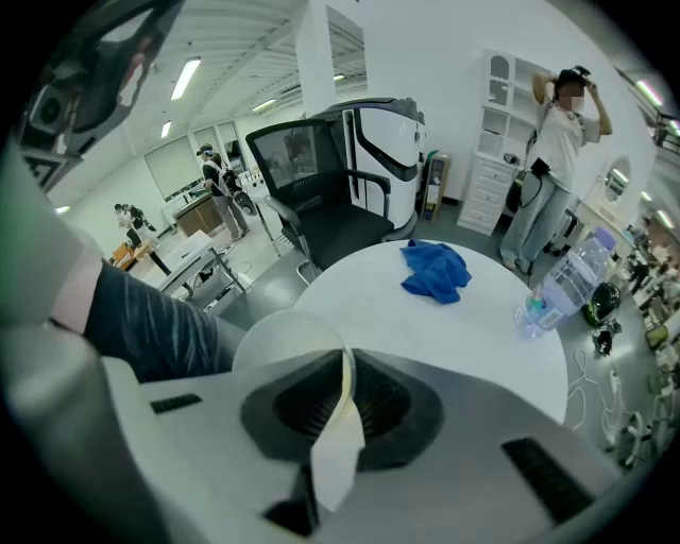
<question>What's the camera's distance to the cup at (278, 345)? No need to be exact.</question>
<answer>0.13 m.</answer>
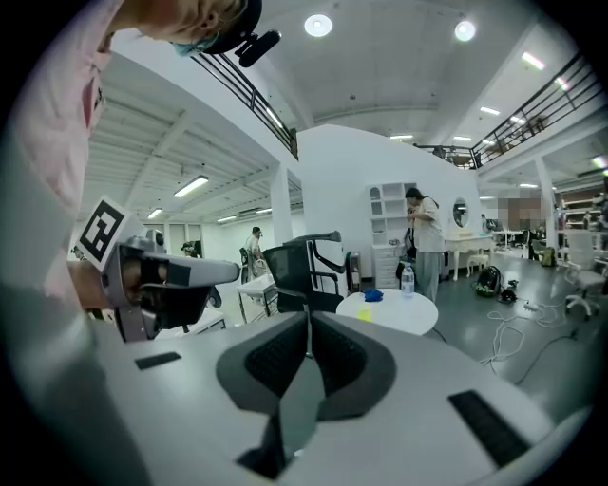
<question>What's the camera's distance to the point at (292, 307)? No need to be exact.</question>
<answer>1.18 m.</answer>
